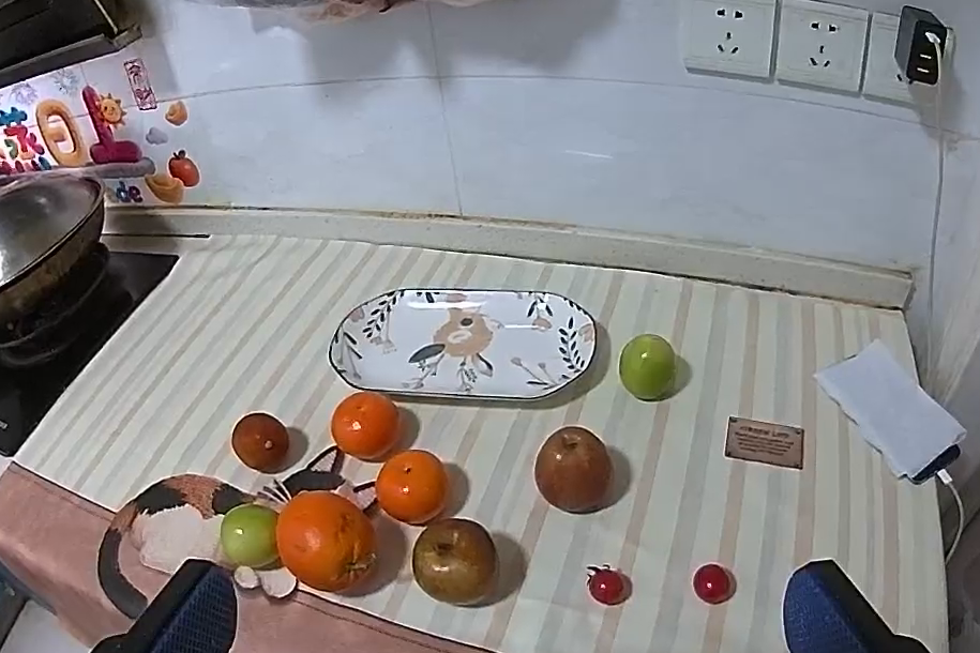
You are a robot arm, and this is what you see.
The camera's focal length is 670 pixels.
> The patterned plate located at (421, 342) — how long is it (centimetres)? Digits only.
27.8
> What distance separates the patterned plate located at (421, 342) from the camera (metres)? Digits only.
0.706
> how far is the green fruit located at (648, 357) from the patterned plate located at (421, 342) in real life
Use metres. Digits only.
0.247
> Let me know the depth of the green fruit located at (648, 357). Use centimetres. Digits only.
59.7
